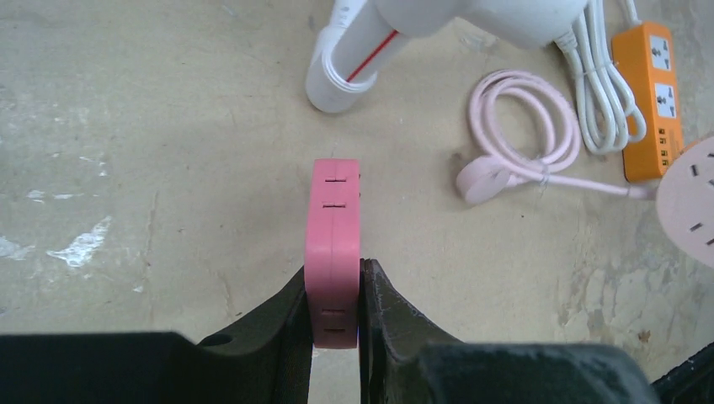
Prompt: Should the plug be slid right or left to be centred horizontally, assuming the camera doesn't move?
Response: left

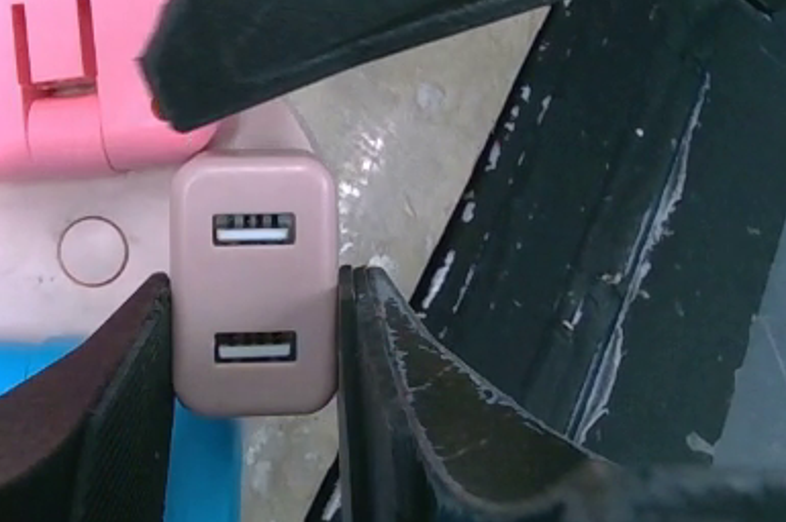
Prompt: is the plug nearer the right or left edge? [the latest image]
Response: left

